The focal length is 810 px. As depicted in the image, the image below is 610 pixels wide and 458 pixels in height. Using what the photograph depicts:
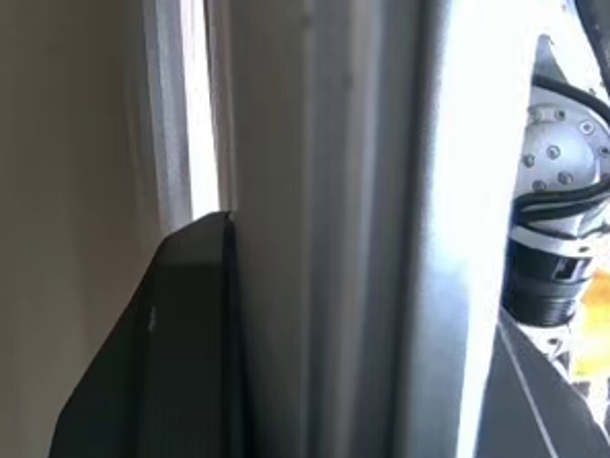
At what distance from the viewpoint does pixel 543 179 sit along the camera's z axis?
1.129 feet

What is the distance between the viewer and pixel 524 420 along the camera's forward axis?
71mm

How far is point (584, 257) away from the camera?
0.364 m

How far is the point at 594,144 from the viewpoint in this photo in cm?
33.5

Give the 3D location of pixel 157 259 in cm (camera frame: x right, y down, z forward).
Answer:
(-1.4, 0.3, 7.8)

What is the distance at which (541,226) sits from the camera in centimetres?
35.7

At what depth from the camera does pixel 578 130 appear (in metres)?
0.332

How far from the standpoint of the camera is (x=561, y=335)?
0.399m

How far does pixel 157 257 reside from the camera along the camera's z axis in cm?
7.8

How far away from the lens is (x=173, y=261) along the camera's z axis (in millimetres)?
77

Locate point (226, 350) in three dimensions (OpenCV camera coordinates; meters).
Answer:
(-0.007, 0.010, 0.070)
